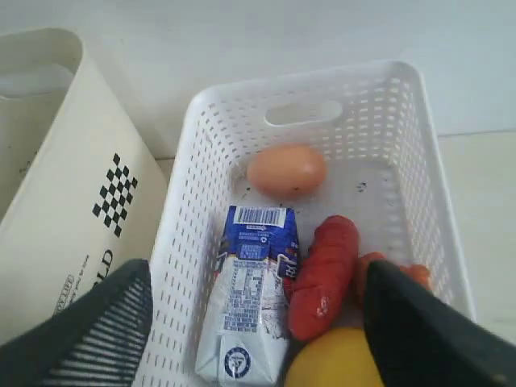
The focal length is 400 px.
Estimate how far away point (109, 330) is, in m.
0.089
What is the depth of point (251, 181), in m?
0.299
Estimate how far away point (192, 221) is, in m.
0.246
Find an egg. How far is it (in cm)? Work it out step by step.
Location: (286, 169)
Edge pixels: (247, 173), (326, 169)
Span in the image = sqrt((326 - 247)^2 + (173 - 169)^2) = 79 px
Actual span: about 5.9 cm
Depth = focal length * actual span / span in the image = 400 * 5.9 / 79 = 29.9 cm
